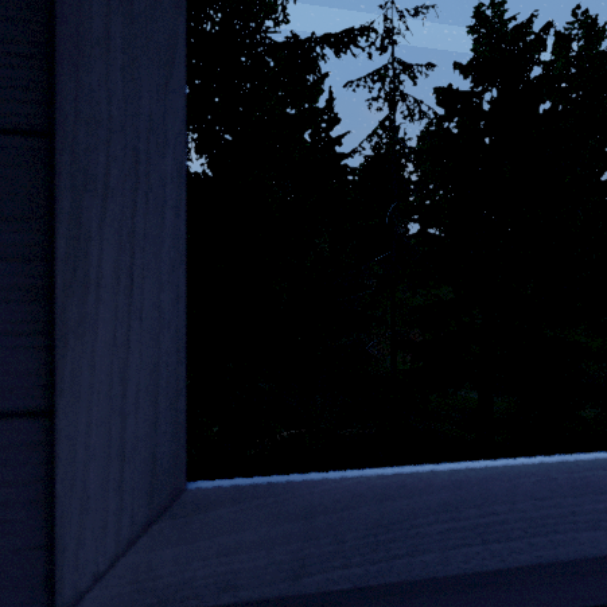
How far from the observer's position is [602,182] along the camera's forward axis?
2835cm

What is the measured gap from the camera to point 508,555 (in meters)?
0.40

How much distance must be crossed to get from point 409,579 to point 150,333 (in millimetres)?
310

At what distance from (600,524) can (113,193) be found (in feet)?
1.76

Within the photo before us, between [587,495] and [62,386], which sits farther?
[587,495]

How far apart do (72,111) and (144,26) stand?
9 cm

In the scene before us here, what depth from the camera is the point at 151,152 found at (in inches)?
13.3

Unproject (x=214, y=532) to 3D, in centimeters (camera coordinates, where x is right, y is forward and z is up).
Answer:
(-7, 34, -18)

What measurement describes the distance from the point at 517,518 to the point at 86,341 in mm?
410

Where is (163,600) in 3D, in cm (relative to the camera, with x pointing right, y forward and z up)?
(-11, 33, -23)

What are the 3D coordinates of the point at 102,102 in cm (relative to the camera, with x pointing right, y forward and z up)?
(-15, 33, 15)

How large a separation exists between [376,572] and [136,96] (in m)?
0.44

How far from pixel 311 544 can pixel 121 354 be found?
0.22m

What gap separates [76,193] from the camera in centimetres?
32

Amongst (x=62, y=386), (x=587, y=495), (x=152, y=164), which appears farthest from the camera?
(x=587, y=495)

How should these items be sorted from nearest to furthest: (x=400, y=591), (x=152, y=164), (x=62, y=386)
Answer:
(x=62, y=386) → (x=152, y=164) → (x=400, y=591)

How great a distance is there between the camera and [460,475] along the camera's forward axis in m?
0.39

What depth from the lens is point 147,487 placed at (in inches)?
12.9

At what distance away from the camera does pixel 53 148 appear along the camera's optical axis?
1.11ft

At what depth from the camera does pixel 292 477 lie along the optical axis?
14.3 inches

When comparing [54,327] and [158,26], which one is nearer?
[54,327]

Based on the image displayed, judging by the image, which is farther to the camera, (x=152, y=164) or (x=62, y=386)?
(x=152, y=164)

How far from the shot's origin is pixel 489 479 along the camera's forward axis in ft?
1.29
